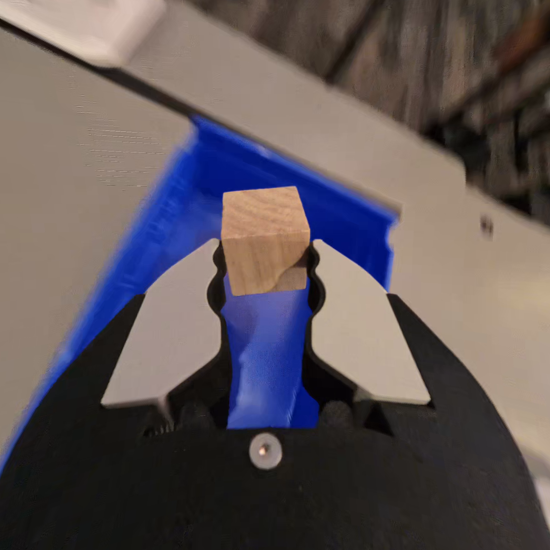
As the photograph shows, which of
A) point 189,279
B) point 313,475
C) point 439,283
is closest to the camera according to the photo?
point 313,475

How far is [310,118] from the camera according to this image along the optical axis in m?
0.400

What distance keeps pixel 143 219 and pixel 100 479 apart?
0.177 meters

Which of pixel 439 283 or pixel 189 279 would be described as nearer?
pixel 189 279

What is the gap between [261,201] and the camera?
0.430 ft

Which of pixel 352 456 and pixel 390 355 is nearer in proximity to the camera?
pixel 352 456

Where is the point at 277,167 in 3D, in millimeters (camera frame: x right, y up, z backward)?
(2, 101, -252)

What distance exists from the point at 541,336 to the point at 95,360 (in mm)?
688

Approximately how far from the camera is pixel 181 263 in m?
0.108

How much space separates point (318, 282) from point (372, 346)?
31mm

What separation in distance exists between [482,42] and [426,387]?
10.396ft

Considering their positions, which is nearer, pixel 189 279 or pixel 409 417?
pixel 409 417

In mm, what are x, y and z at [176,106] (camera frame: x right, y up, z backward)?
(-124, 212, -331)

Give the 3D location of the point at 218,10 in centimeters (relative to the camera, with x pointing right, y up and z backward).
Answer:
(-28.6, 133.2, -129.7)

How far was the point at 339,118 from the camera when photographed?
0.419m

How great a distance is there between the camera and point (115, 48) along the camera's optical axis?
315 mm

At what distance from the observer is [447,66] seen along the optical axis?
6.056 feet

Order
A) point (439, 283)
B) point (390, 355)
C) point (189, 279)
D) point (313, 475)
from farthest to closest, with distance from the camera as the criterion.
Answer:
point (439, 283)
point (189, 279)
point (390, 355)
point (313, 475)

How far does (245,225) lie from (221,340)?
0.191ft

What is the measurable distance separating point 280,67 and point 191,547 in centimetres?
50.8

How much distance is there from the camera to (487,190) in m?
1.660

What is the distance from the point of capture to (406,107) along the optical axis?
1595mm

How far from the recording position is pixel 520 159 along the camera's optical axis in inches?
70.91
